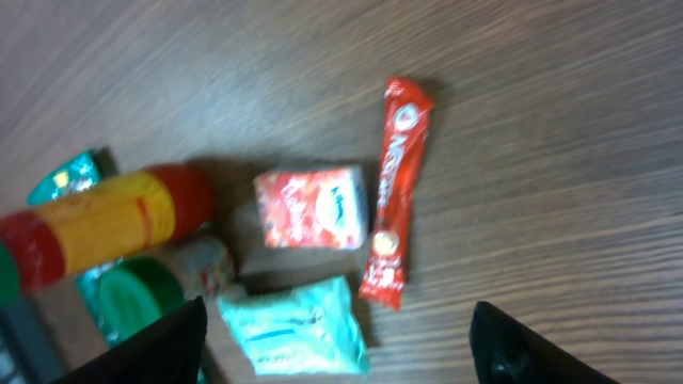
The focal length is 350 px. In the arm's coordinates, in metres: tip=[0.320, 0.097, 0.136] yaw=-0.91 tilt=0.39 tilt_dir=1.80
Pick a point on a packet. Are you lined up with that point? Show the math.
Packet: at (409, 101)
Where the gripper would land: (418, 188)
Offset right in the image ≈ -0.007 m
Offset up in the image ≈ 0.056 m
Image right, in the arm's axes = (cos(yaw), sin(yaw)) = (cos(-0.91), sin(-0.91)) = (0.614, -0.790)
Image up, in the arm's axes = (-sin(yaw), cos(yaw)) = (0.790, 0.614)
Move = offset right × image right + offset up × image up = -0.007 × (0.614, -0.790) + 0.056 × (0.790, 0.614) = (0.040, 0.040) m
Goal = tip + move = (0.320, 0.097) + (0.040, 0.040) = (0.360, 0.137) m
Distance to move = √(0.040² + 0.040²) = 0.057 m
Lined up (within 0.02 m)? 0.057 ≥ 0.02, so no
